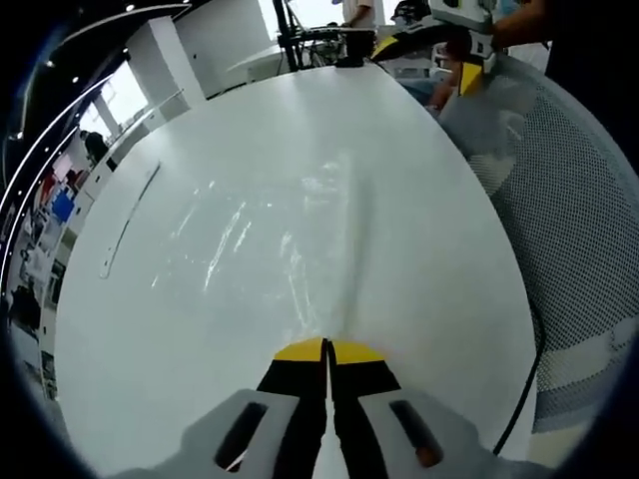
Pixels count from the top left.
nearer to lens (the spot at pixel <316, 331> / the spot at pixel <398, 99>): spot at pixel <316, 331>
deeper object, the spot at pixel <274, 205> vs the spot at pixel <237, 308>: spot at pixel <274, 205>
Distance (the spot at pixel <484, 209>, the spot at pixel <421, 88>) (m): 0.864
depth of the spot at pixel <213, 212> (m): 0.232
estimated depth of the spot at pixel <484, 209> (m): 0.172
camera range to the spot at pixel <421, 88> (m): 0.689
